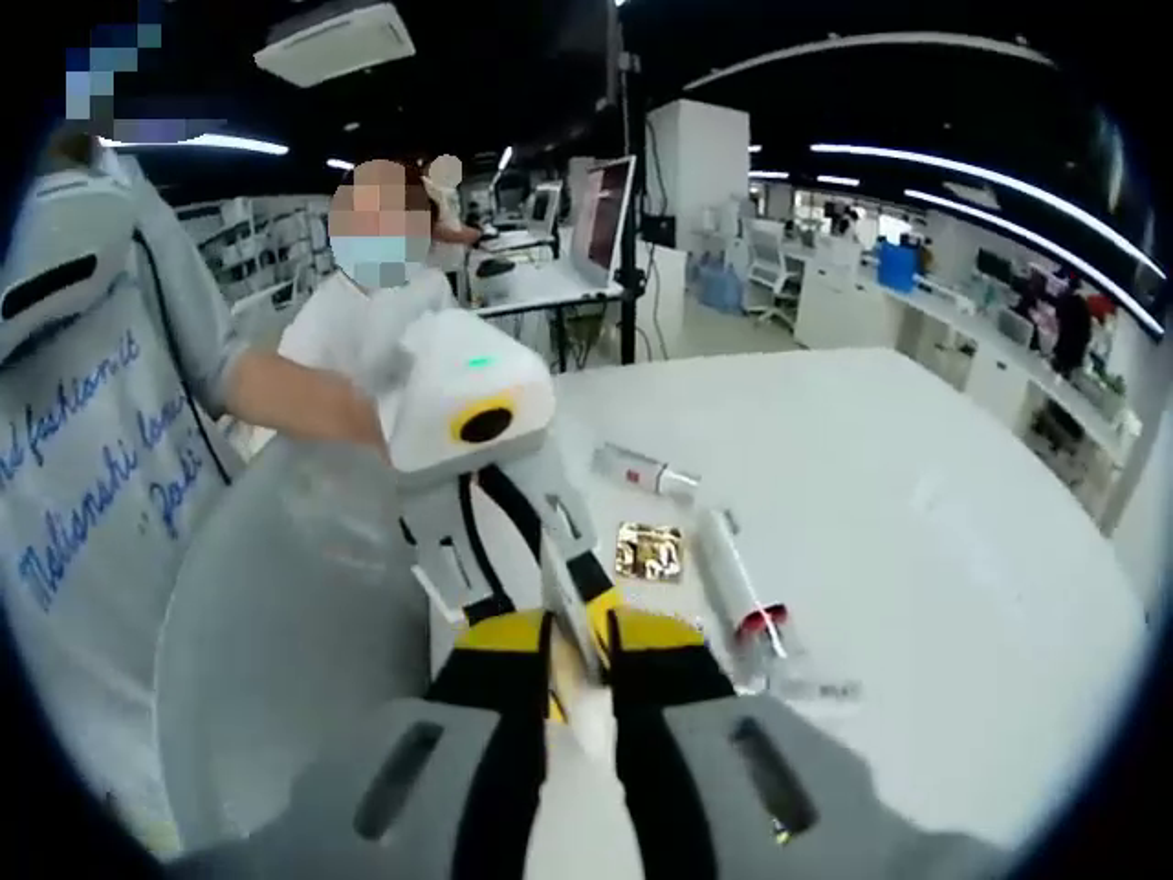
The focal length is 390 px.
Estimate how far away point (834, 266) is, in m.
2.231
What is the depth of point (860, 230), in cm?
336.0
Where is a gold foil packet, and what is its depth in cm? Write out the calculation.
Location: (649, 550)
Edges: (616, 548), (682, 556)
Span in pixels = sqrt((682 - 616)^2 + (556 - 548)^2) = 66 px
True span: about 6.2 cm
Depth = focal length * true span / span in pixels = 390 * 6.2 / 66 = 36.6 cm
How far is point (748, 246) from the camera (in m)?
3.025
